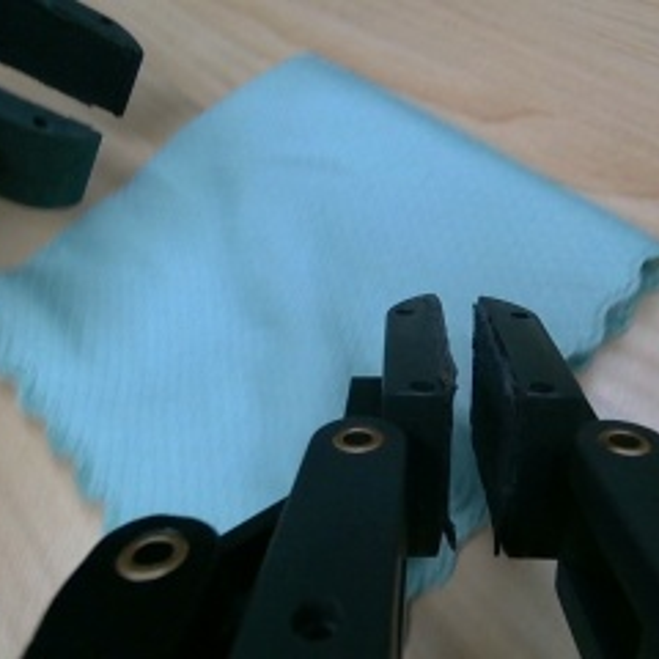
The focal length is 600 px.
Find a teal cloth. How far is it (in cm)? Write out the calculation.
Location: (179, 330)
Edge pixels: (92, 499), (534, 174)
Apparent size = √((534 - 92)² + (499 - 174)²) = 549 px
Actual size ≈ 12.1 cm
Depth = focal length · actual size / apparent size = 600 · 12.1 / 549 = 13.2 cm
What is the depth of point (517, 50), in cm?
18.8
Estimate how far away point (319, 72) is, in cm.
17.7
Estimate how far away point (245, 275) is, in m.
0.14
